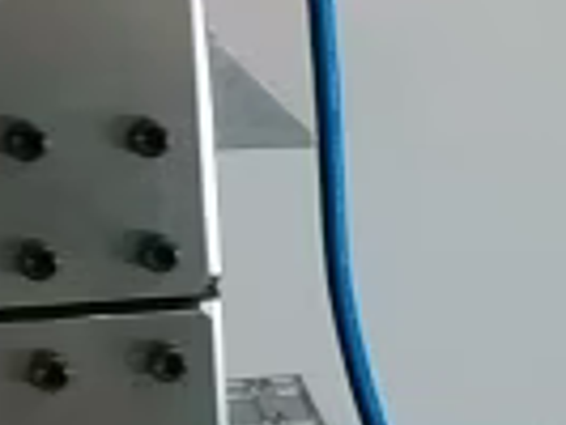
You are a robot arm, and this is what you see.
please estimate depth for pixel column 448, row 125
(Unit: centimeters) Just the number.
44.7
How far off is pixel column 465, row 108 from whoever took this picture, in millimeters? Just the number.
448
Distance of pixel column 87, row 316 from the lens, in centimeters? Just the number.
34.2
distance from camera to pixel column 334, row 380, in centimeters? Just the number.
42.7
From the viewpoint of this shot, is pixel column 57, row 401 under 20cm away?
No.
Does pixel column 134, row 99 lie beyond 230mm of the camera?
Yes.
